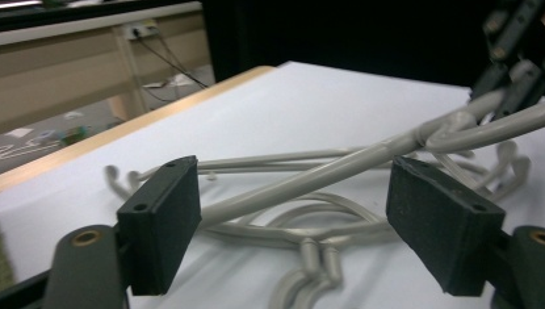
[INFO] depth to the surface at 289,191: 22 centimeters
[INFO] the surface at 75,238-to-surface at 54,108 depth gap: 131 centimeters
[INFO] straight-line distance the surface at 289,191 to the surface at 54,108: 161 centimeters
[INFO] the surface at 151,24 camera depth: 148 centimeters
